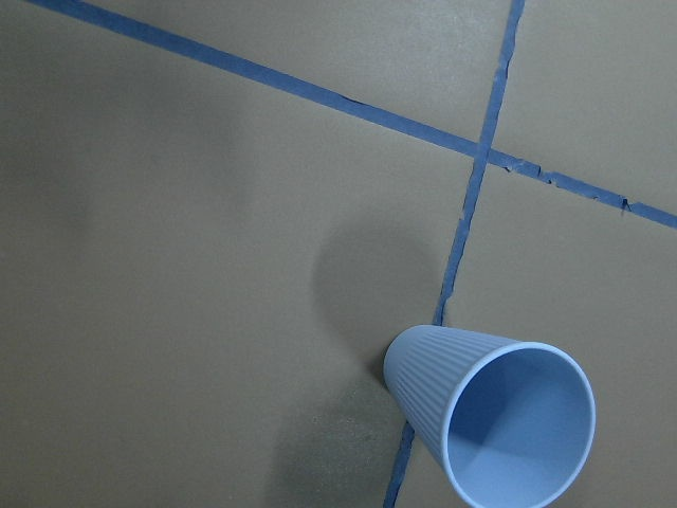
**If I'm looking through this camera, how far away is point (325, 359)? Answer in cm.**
roughly 31.2 cm

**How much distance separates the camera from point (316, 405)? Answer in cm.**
roughly 31.2 cm

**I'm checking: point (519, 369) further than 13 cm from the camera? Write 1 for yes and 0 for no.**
1

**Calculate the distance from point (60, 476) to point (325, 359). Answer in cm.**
roughly 16.2 cm

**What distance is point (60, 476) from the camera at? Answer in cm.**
roughly 27.3 cm

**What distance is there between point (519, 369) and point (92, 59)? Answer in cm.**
roughly 28.9 cm

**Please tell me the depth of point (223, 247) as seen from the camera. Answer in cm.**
roughly 28.9 cm

